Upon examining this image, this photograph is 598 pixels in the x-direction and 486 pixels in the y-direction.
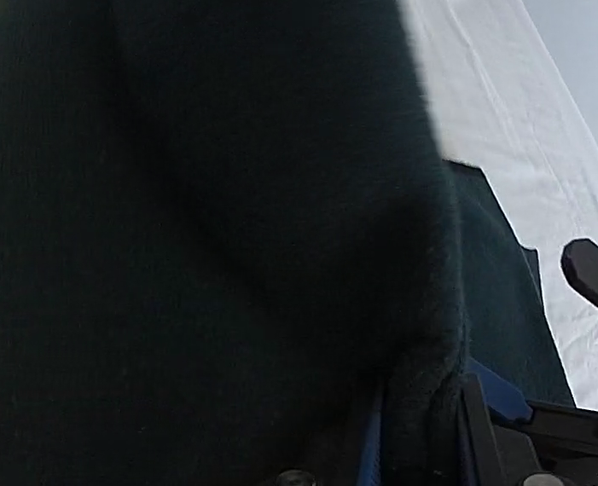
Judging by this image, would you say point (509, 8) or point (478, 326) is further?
point (509, 8)

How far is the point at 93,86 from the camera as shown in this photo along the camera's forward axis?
154mm

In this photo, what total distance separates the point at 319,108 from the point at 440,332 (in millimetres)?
59

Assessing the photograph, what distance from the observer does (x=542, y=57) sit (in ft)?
2.18

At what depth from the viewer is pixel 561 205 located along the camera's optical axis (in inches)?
19.02

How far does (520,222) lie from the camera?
0.41 metres

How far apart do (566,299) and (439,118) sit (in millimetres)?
193

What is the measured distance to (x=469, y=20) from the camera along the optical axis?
0.55 meters

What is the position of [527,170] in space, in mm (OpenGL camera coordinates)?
(219, 72, -467)

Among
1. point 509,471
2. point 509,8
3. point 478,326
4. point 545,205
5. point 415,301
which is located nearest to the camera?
point 509,471

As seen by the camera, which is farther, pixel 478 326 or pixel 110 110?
pixel 478 326

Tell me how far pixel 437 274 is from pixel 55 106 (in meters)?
0.12

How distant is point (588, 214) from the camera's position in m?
0.52

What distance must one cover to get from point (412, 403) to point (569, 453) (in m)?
0.15

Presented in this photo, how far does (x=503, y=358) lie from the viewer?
11.21 inches

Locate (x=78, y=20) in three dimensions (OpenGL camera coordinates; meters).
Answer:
(-0.080, 0.075, -0.158)

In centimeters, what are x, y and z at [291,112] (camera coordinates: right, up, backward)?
(-0.3, 3.1, -12.4)

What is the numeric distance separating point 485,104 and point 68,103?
42.0 centimetres

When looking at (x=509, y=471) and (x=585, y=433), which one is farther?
(x=585, y=433)

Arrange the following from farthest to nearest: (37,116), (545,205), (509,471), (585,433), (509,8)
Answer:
1. (509,8)
2. (545,205)
3. (585,433)
4. (37,116)
5. (509,471)

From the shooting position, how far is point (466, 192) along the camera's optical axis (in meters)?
0.33

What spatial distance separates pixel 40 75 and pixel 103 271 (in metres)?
0.07

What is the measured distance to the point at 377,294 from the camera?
0.387ft
